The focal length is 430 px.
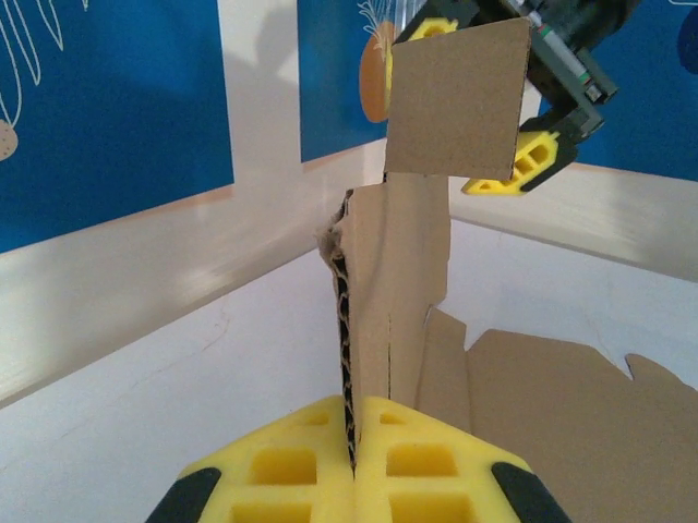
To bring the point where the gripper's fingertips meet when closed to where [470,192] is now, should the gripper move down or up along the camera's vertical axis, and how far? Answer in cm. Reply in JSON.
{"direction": "up", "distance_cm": 8.0}

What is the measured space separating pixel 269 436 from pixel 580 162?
0.730 meters

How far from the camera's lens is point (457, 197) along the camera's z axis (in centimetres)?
80.3

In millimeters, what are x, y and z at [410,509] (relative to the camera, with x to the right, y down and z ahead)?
(8, 34, 59)

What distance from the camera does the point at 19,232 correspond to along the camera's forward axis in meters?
0.348

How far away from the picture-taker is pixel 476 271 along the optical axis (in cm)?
60.5

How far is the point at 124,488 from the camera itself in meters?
0.302

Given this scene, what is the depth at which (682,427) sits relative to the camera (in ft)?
1.183

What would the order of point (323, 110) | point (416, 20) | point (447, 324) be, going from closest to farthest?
point (416, 20), point (447, 324), point (323, 110)

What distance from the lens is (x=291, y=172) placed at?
60.6 cm

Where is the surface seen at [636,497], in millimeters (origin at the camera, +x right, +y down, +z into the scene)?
(204, 169, 302)

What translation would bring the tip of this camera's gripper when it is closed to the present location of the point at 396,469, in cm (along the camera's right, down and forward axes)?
(0.6, -0.1, -2.3)

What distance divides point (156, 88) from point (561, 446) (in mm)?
480

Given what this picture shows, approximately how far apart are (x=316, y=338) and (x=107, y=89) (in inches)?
12.06

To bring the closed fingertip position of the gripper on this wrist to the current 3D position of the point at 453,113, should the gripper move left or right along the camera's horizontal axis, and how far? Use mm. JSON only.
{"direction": "right", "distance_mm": 32}

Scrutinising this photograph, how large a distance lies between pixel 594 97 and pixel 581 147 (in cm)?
48.0

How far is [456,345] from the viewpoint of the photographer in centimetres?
45.2

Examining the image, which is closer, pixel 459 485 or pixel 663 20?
pixel 459 485

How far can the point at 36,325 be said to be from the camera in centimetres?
37.8

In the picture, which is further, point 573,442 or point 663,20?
point 663,20

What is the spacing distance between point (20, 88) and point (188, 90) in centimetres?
15.0

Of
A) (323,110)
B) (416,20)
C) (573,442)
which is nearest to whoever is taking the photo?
(416,20)

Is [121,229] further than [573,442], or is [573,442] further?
[121,229]

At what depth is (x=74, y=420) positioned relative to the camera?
1.160 feet

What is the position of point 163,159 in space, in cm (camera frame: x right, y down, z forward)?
(-19.1, -10.4, 43.7)

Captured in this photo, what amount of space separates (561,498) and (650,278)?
43.0cm

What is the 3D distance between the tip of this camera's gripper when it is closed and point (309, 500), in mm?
36
